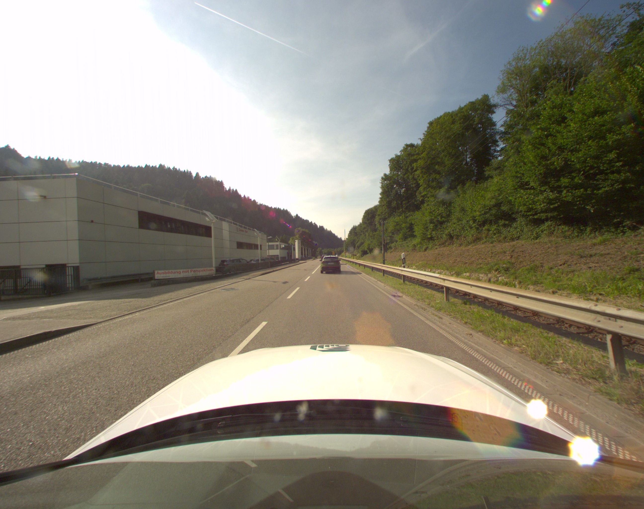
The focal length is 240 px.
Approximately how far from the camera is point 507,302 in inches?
165

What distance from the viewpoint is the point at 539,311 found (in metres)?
3.58

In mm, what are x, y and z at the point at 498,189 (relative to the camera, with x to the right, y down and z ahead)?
(14823, -5392, 20794)

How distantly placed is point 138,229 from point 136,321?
18459 millimetres

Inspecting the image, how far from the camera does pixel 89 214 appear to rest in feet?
52.3

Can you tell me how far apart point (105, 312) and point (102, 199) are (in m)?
15.1

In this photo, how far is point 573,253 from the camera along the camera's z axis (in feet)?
39.9

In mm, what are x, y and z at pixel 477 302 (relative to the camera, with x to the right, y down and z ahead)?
(4099, 1325, 6552)

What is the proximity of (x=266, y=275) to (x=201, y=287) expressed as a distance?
22.8ft

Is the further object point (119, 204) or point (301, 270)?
point (301, 270)

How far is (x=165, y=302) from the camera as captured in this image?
314 inches

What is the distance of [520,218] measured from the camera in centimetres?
1790

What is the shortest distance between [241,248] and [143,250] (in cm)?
2324

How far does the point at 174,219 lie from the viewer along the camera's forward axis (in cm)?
2448

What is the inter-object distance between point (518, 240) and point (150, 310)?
2198cm

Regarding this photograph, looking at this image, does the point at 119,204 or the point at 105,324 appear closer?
the point at 105,324

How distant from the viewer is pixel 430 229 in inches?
1373

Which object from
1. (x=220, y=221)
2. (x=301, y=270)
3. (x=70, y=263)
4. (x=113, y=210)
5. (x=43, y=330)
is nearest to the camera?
(x=43, y=330)

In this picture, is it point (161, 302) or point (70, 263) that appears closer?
point (161, 302)

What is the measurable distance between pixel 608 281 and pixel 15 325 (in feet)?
60.2

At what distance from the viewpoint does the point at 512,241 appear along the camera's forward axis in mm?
18785

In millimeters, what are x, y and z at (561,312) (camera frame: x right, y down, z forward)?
(3151, 789, 3226)

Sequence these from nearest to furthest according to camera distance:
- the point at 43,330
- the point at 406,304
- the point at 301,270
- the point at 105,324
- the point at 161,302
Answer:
the point at 43,330 < the point at 105,324 < the point at 406,304 < the point at 161,302 < the point at 301,270
